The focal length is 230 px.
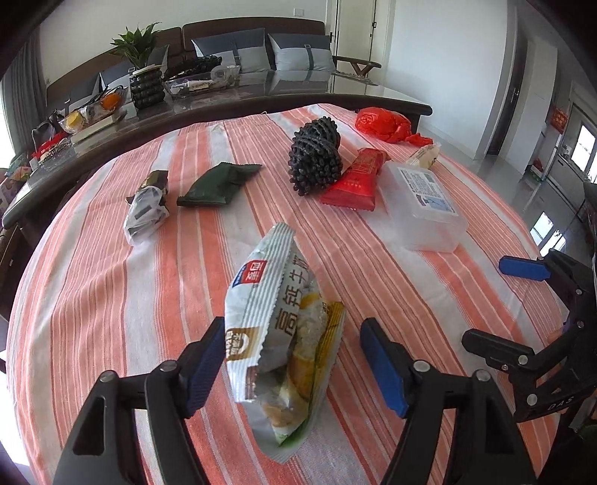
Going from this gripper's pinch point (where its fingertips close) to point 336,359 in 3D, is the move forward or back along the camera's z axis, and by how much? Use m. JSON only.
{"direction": "back", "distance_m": 0.019}

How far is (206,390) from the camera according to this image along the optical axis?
0.248 feet

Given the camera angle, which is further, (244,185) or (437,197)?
(244,185)

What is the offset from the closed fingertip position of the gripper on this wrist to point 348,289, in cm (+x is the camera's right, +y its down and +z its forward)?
(3.4, -1.5, 0.9)

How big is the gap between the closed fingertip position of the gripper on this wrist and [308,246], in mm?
52

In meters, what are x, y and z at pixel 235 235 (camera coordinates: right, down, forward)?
(-0.044, -0.016, 0.165)

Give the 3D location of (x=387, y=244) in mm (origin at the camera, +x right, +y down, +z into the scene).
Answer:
(72, -10, 165)

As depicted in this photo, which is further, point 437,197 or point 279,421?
point 437,197

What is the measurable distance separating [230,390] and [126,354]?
70mm

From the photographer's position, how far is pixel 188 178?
0.218 m

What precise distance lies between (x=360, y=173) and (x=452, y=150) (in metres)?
2.256

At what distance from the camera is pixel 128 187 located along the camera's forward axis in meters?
0.212

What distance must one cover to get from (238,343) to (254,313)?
0.040ft

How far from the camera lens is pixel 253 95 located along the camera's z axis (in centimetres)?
39.6

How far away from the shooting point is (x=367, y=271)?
14.9 cm

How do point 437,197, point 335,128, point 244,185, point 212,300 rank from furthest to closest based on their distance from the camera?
point 335,128 > point 244,185 > point 437,197 > point 212,300

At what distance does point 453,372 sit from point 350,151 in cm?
27.3

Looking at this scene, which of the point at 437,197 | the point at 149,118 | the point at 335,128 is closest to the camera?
the point at 437,197

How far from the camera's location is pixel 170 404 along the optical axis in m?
0.051

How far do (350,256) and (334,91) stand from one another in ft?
1.665

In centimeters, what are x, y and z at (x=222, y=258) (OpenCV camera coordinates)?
(-4.9, 0.1, 15.2)

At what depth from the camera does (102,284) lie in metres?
0.129

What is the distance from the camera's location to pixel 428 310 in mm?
129

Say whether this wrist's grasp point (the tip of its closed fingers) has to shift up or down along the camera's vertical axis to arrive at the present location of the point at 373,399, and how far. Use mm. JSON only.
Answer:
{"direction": "down", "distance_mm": 38}

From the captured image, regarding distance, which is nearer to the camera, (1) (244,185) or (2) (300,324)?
(2) (300,324)

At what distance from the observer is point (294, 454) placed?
0.079 metres

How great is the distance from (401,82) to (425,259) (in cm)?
288.6
